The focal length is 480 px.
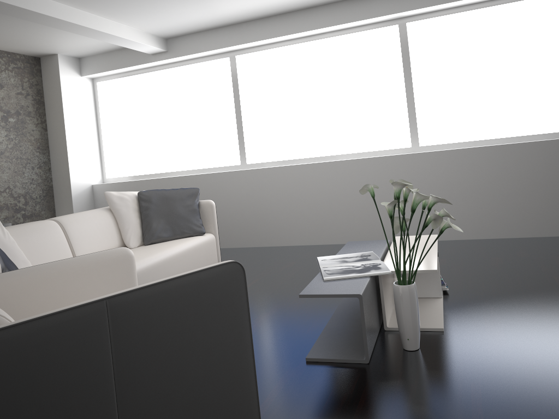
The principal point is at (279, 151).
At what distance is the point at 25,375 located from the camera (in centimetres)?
107

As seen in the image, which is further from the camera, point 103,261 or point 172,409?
point 103,261

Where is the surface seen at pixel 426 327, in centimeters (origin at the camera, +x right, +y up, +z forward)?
(76, -90, 248)

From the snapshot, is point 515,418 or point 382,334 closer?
point 515,418

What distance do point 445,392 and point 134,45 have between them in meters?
4.58

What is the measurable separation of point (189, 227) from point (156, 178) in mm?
2185

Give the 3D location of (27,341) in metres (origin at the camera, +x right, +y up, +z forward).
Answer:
(-0.56, -0.43, 1.08)

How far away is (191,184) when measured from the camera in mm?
5631

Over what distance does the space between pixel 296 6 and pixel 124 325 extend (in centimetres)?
425

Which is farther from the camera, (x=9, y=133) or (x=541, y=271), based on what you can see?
(x=9, y=133)

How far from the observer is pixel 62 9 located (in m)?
4.20

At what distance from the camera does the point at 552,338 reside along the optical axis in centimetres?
223

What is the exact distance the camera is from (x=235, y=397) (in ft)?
4.80

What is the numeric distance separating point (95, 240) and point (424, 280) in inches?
92.6

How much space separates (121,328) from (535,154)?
13.7 feet

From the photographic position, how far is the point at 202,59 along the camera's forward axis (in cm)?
577

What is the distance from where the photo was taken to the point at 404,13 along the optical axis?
4798mm

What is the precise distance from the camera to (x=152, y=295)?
51.3 inches

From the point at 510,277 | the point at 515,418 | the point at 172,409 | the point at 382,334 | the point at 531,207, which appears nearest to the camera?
the point at 172,409

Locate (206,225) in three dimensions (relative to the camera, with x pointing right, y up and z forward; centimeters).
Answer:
(-64, -65, 420)

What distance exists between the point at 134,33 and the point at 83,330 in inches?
174

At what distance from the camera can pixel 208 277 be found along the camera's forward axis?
144 centimetres

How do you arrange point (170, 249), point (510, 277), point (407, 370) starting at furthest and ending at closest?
point (170, 249), point (510, 277), point (407, 370)
